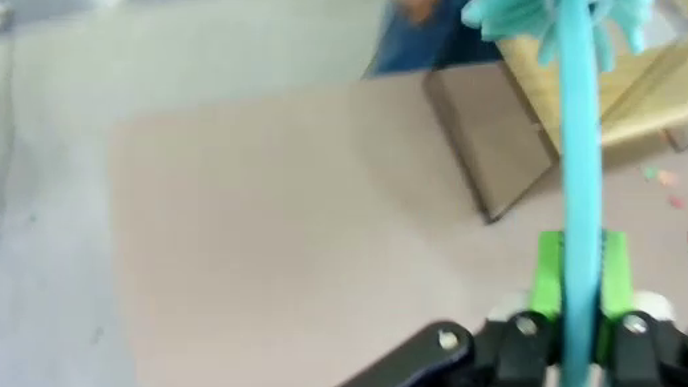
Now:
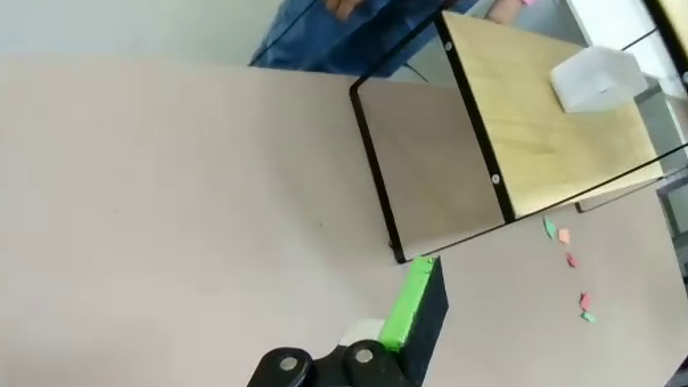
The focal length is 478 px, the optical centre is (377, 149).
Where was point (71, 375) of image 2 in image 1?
[186, 340]
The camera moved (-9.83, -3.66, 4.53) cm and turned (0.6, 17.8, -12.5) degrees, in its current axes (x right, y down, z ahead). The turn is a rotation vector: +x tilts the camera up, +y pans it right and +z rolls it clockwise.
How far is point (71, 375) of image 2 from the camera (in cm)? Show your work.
Match in image 1: (186, 340)
Lens distortion: too large to triangulate
Estimated depth: about 26.4 cm
